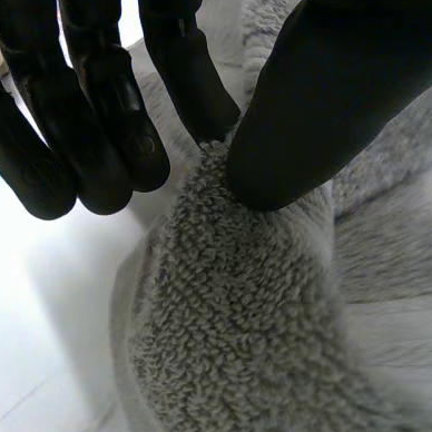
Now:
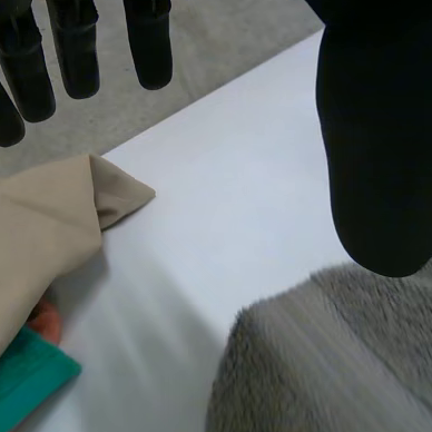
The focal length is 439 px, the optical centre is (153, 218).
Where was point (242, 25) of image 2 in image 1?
out of view
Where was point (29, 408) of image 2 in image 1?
out of view
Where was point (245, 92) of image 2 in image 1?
out of view
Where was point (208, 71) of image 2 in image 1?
out of view
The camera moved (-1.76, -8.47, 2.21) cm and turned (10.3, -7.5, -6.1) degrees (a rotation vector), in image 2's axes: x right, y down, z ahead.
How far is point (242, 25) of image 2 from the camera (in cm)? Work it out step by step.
Match in image 1: out of view, so can't triangulate
Depth by eye ≈ 63.8 cm
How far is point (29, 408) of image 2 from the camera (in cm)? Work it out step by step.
Match in image 1: out of view, so can't triangulate
Depth by eye ≈ 24.9 cm
